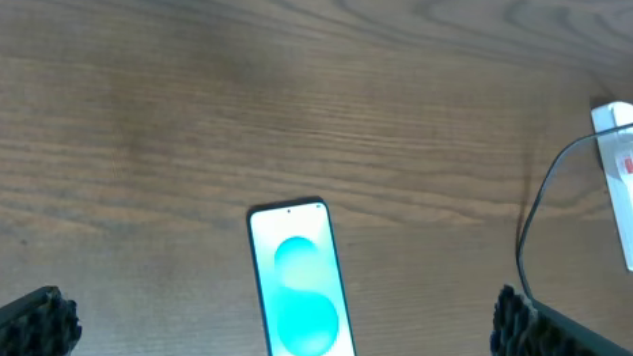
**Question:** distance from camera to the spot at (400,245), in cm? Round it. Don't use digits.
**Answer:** Forty-four centimetres

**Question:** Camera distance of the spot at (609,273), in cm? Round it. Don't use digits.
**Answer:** Fifty-three centimetres

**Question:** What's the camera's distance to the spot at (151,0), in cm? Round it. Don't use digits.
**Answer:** Thirty-nine centimetres

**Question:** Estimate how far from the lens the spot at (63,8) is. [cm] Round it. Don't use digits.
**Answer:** Thirty-six centimetres

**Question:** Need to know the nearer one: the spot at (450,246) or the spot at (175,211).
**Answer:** The spot at (175,211)

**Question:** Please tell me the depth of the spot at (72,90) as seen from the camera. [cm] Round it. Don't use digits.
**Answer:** Thirty-five centimetres

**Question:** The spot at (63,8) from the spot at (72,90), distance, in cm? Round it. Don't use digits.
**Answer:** Seven centimetres

